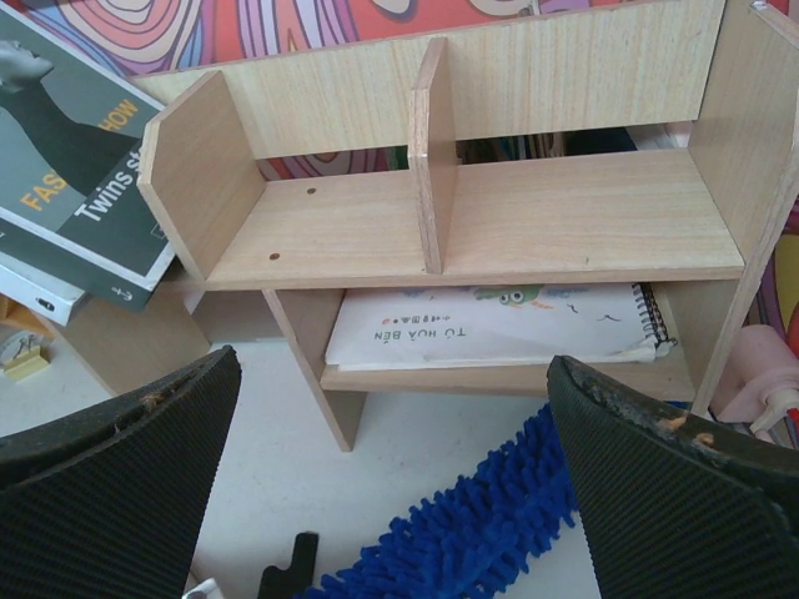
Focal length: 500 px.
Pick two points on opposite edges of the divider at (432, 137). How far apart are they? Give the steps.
Physical span ≈ 16.3 cm
Edges: (432, 40), (432, 272)
Span in the image = 272 - 40 = 232 px
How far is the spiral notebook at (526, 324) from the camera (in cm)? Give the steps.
Physical span ≈ 29.1 cm
Edges: (334, 330), (663, 321)
Span in the image = √((663 - 334)² + (330 - 321)²) = 329 px
Depth = focal length · physical span / span in the image = 500 · 29.1 / 329 = 44.2 cm
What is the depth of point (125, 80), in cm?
41.3
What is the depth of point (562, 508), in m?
0.35
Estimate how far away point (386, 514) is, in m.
0.48
